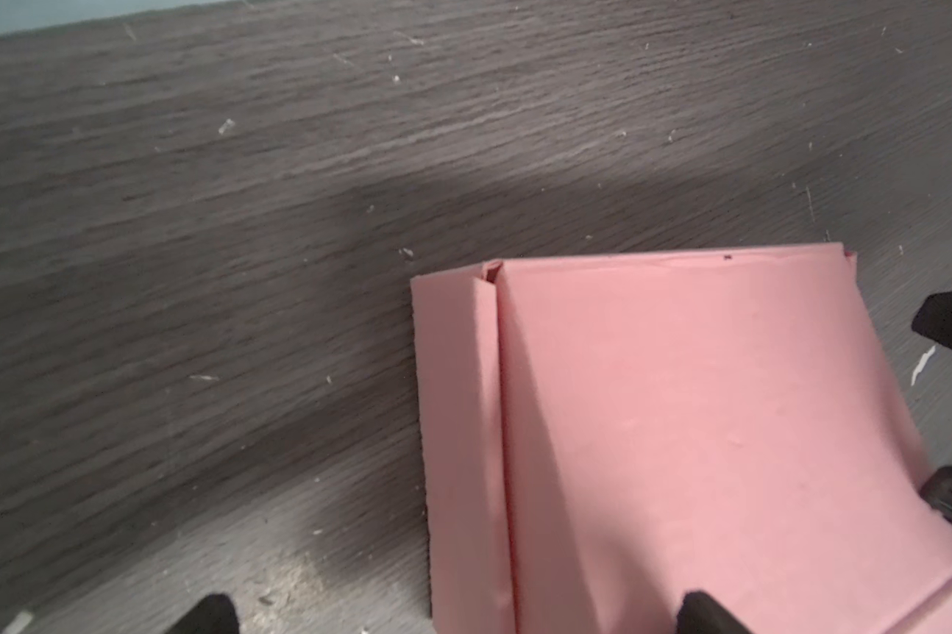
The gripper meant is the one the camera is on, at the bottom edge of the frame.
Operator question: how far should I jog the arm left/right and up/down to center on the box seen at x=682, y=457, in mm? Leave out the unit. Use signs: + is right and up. [53, 16]
